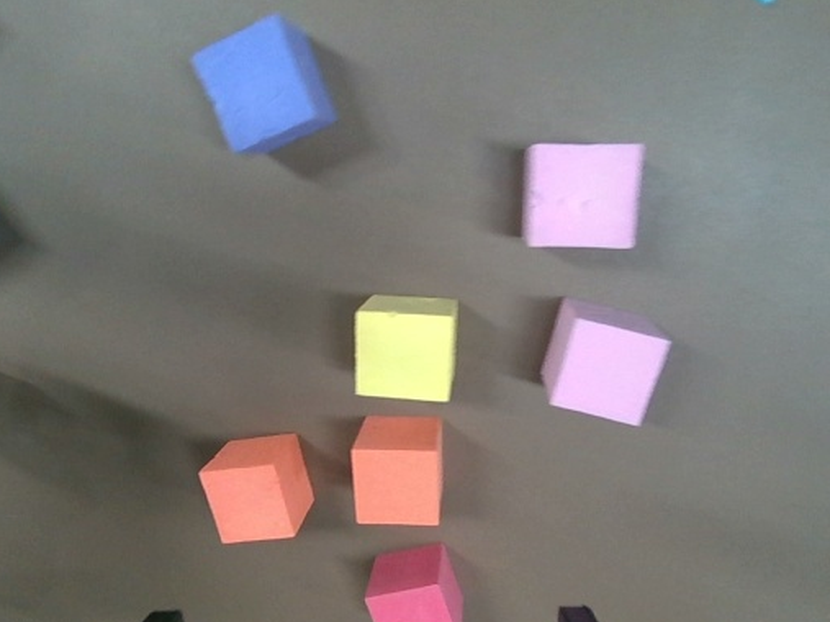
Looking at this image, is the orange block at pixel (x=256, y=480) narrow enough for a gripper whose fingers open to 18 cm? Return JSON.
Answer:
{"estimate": true}
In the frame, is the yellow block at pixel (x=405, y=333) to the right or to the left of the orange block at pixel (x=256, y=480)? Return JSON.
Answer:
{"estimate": "right"}
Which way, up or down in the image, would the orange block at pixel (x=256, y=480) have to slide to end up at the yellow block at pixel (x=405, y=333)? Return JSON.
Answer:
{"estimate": "up"}
